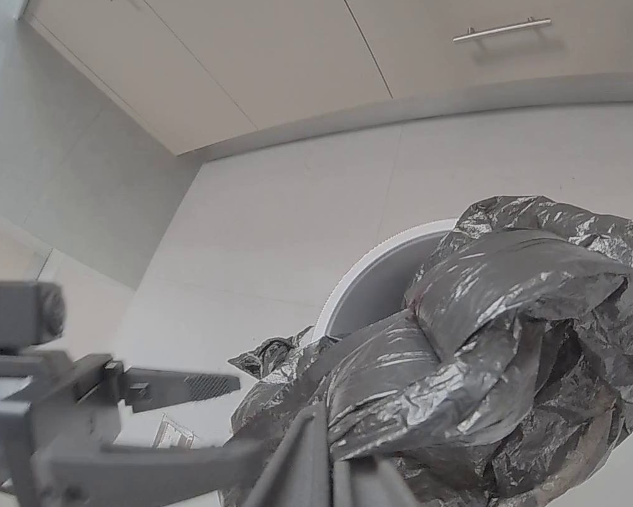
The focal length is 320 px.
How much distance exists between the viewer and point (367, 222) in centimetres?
63.6

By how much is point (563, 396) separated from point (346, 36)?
0.591m

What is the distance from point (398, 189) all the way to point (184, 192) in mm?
801

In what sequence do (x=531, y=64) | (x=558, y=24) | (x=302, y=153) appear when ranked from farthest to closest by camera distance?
(x=302, y=153) > (x=531, y=64) > (x=558, y=24)

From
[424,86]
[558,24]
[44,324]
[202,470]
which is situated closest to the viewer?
[202,470]

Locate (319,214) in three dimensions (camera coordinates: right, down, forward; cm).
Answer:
(0.6, -8.5, 71.6)

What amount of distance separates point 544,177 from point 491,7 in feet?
0.966

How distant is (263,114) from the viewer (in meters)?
0.758

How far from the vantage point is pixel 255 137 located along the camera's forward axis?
3.102ft

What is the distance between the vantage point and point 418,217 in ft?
1.907

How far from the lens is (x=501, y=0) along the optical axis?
0.355 meters

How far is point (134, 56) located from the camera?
0.667 metres

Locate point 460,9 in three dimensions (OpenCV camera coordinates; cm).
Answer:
(22.0, -37.1, 39.4)

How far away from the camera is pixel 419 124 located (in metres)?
0.689

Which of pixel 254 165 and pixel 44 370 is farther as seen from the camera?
pixel 254 165

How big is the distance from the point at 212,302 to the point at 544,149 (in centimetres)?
78.0

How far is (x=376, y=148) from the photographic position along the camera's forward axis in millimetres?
723

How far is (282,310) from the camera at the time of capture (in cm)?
64.1

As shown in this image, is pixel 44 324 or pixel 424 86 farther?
pixel 424 86

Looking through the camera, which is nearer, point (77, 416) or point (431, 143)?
point (77, 416)

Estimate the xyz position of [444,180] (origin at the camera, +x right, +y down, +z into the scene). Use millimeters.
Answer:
(245, -139, 588)

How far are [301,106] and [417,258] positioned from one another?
53.8cm

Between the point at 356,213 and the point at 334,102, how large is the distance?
245 mm
